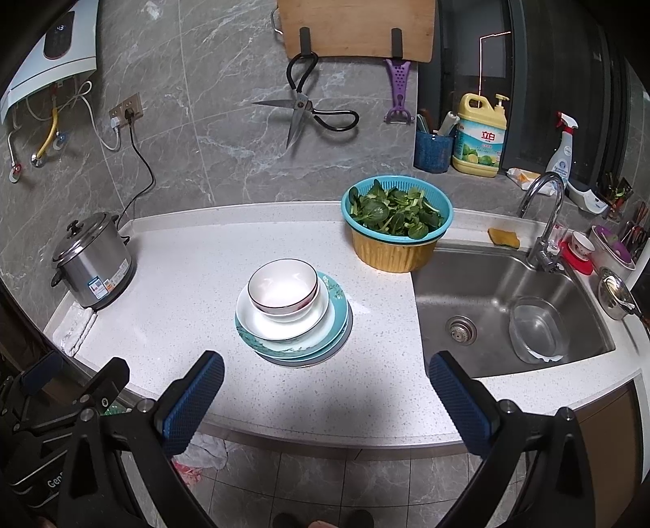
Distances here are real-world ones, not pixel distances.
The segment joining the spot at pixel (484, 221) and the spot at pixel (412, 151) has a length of 0.345 m.
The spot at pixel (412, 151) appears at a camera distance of 0.585 m.
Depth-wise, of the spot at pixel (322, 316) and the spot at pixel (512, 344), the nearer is the spot at pixel (322, 316).
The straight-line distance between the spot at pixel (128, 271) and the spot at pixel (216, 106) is 0.567 m.
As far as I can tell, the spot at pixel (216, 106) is 0.523 m from the camera.
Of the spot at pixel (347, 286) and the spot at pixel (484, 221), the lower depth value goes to the spot at pixel (347, 286).
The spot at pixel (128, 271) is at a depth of 0.609 m.
